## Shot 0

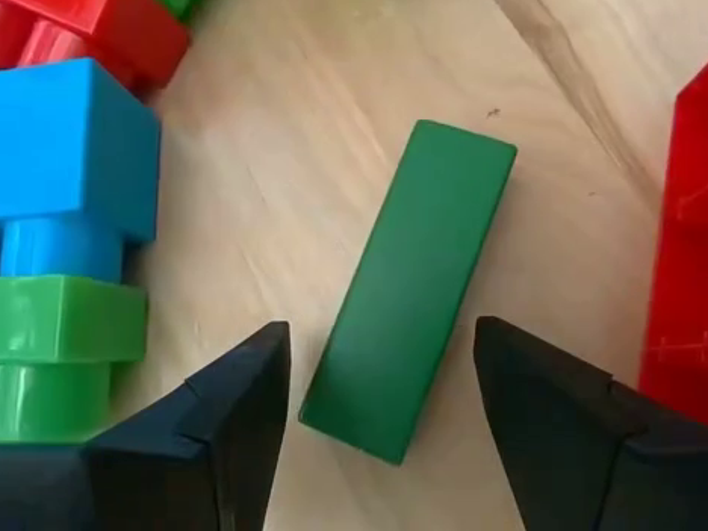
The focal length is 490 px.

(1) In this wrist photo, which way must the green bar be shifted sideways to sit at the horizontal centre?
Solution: Right.
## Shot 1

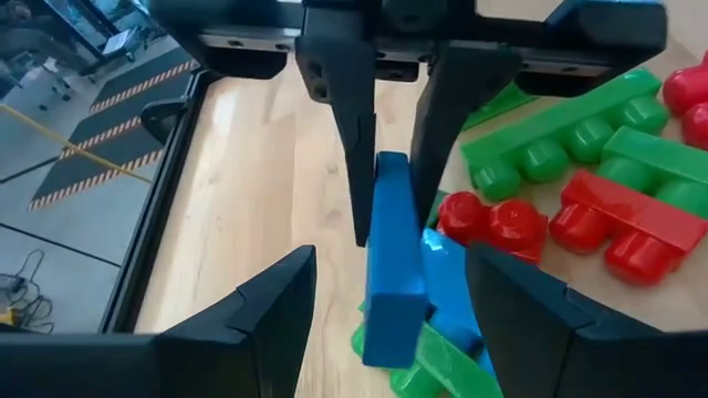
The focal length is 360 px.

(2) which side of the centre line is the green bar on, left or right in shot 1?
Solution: Right.
